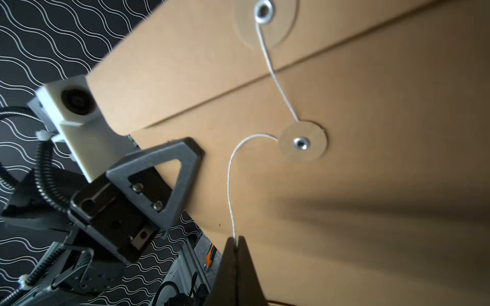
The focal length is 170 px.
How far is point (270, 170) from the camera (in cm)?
9.5
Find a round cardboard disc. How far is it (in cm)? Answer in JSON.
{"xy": [303, 132], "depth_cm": 7.8}
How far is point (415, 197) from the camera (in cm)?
7.6
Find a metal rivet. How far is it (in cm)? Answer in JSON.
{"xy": [261, 19], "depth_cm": 5.9}
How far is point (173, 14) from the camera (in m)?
0.069
